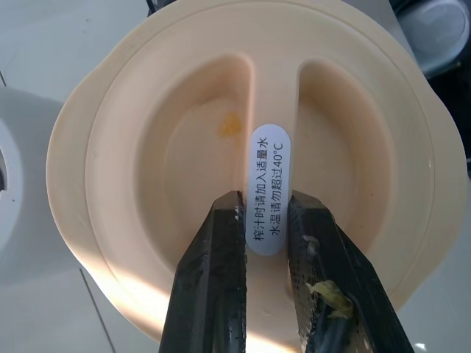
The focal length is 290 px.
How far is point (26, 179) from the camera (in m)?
0.12
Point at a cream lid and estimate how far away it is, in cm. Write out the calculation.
Position in the image: (147, 147)
Edges: (47, 185), (457, 134)
Apparent span = √((457 - 47)² + (185 - 134)²) = 413 px
Physical span ≈ 14.4 cm
Distance = focal length · physical span / apparent span = 290 · 14.4 / 413 = 10.1 cm
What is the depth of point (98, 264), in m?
0.10
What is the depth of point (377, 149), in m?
0.11
